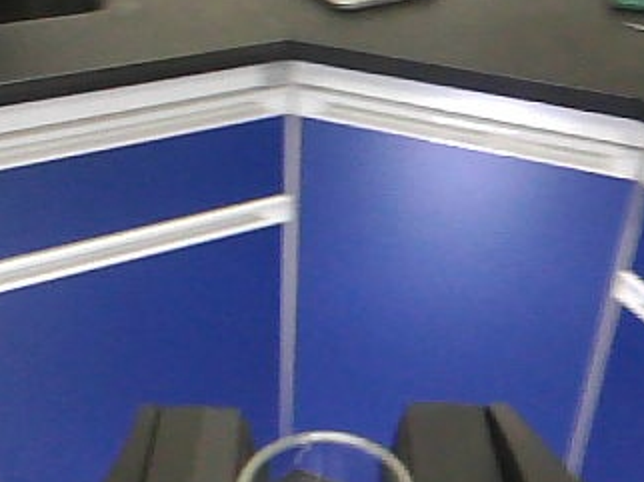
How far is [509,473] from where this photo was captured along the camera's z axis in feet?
0.34

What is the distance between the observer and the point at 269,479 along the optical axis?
4.27 inches

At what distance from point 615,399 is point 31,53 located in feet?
2.42

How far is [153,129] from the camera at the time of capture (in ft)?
3.35

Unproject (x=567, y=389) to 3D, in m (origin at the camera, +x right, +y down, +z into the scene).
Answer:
(0.290, 0.175, 1.181)

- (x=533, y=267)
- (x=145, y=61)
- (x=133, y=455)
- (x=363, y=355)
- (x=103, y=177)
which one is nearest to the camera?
(x=133, y=455)

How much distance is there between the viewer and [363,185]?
3.661 ft

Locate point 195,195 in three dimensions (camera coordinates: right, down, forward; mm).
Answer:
(-141, -52, 1094)

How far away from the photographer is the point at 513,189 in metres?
1.06

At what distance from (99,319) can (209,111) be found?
0.896 ft

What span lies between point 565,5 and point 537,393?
1.505 feet

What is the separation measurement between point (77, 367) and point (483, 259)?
0.48m

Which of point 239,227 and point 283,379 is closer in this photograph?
point 239,227

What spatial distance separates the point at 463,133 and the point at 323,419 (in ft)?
1.61

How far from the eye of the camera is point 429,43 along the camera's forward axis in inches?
40.29

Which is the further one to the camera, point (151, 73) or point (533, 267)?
point (533, 267)

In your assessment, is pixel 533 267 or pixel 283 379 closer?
pixel 533 267

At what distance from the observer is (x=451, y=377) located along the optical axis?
1231mm

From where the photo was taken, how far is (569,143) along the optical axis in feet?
3.29

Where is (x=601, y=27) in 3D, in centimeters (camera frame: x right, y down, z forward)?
(30.4, -23.4, 107.8)

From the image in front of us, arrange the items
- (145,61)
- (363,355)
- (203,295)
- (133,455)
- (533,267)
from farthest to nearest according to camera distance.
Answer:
1. (363,355)
2. (203,295)
3. (533,267)
4. (145,61)
5. (133,455)

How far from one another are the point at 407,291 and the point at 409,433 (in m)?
1.07

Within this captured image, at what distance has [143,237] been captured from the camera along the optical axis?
1091 mm
